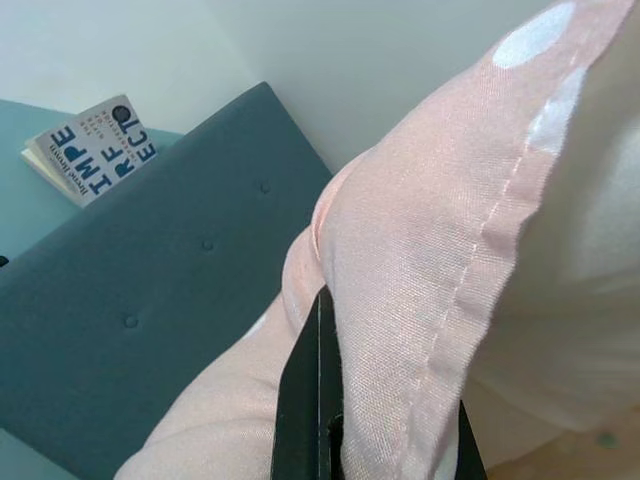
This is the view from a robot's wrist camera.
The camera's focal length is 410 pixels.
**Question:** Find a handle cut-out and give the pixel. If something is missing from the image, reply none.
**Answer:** none

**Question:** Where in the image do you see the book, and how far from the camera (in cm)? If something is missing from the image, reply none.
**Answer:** 91,161, 70.9cm

